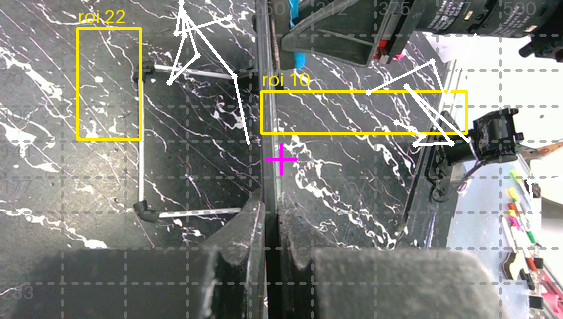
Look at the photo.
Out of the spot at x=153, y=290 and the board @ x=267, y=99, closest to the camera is the spot at x=153, y=290.
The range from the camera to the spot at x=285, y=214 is 10.8 centimetres.
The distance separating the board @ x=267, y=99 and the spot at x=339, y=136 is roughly 32.2 centimetres.
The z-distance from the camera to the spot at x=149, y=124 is 28.3 centimetres.
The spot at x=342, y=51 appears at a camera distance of 25.4 centimetres.
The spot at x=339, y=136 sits 43.4 centimetres from the camera.
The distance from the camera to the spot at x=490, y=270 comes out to 62.0 centimetres.
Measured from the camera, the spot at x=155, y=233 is 26.6 centimetres away.
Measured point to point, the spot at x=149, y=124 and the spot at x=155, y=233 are 10.6 centimetres apart.
